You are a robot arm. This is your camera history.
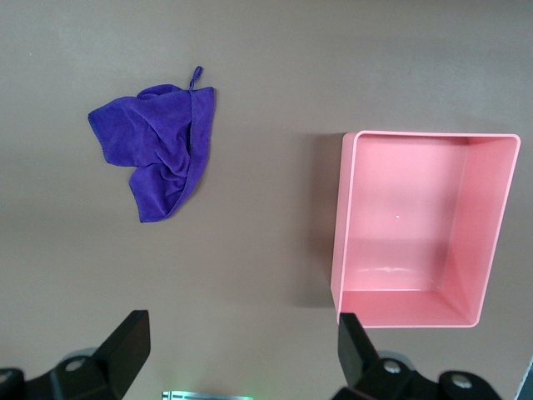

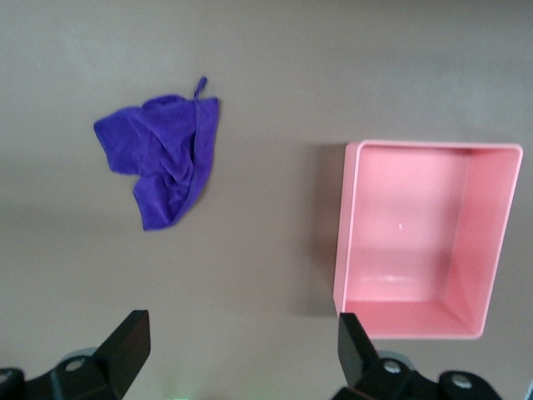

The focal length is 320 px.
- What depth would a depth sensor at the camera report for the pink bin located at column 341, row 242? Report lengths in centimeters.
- I'd say 55.8 cm.
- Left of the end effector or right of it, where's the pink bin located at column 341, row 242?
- Confirmed: right.
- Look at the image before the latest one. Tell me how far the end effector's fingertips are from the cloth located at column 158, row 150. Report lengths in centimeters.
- Something like 42.8 cm.
